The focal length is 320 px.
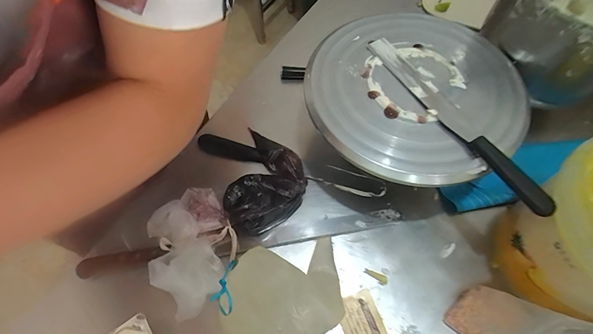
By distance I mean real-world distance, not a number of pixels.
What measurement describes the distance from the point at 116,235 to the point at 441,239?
1.615ft

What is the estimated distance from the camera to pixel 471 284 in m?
0.437

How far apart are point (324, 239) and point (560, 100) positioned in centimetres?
43.2

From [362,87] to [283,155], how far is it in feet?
0.531

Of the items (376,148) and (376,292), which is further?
(376,292)

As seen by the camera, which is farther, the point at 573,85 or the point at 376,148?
the point at 573,85

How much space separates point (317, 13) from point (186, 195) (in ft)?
3.375

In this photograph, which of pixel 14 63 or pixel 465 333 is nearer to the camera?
pixel 14 63

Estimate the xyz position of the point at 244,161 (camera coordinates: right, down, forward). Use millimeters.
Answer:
(-89, -9, 543)

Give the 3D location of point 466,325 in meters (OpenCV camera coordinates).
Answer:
(0.215, 0.201, 0.404)

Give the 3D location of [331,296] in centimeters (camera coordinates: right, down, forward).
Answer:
(4.5, 16.4, 40.3)

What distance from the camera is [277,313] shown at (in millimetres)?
382

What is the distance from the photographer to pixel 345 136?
1.331 feet

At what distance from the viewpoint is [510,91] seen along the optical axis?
44.7 cm

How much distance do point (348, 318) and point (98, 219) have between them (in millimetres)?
407

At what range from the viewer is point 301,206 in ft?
1.660

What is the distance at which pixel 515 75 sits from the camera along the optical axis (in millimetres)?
442

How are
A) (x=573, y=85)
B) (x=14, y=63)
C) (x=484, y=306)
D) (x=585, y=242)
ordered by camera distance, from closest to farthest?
(x=14, y=63)
(x=585, y=242)
(x=484, y=306)
(x=573, y=85)

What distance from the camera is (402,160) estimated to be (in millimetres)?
394

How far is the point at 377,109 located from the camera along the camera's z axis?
0.427 meters

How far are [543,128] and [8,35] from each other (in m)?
0.770

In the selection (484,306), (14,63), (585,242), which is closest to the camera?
(14,63)

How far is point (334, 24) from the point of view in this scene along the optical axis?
1.133 m
